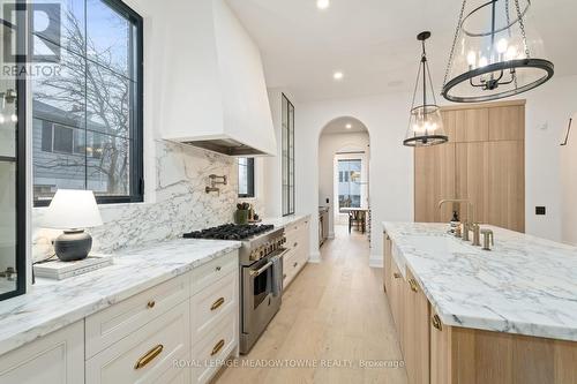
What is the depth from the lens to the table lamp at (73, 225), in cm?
131.8
